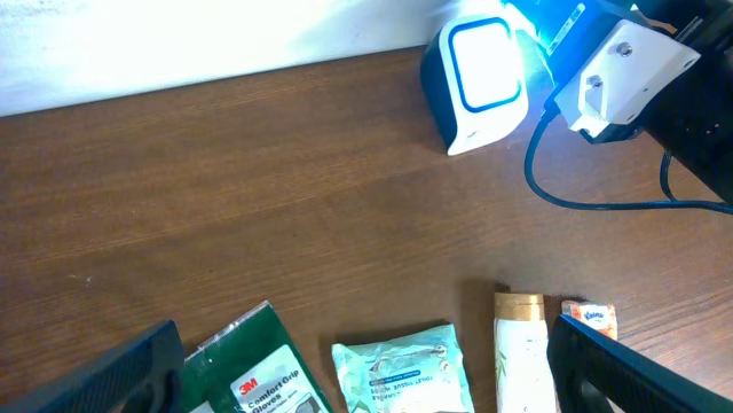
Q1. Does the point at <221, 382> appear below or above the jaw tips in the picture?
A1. The point at <221, 382> appears below the jaw tips in the picture.

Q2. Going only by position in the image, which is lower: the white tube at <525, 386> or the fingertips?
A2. In the image, the white tube at <525, 386> appears lower than the fingertips.

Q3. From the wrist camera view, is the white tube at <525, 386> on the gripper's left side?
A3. no

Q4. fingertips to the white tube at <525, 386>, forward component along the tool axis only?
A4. Estimated 17.3cm.

